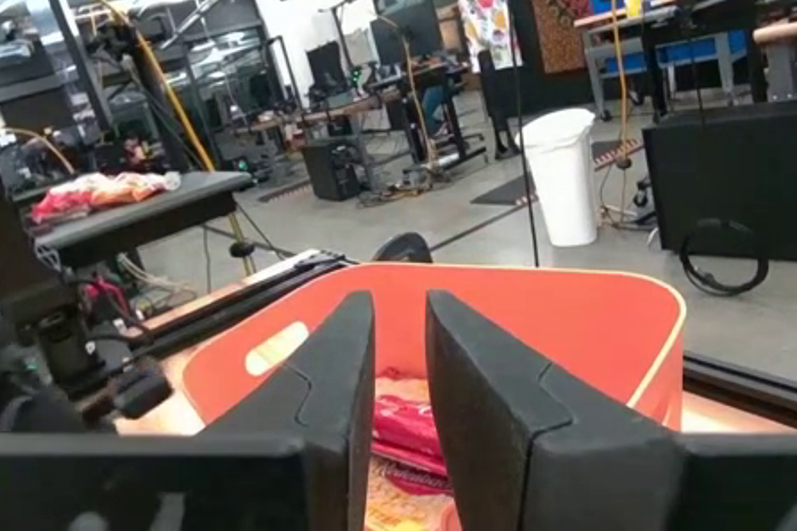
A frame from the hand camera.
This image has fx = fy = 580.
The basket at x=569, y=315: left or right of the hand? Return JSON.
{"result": "right"}

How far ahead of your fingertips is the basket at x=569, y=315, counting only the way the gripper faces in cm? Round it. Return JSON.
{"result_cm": 21}

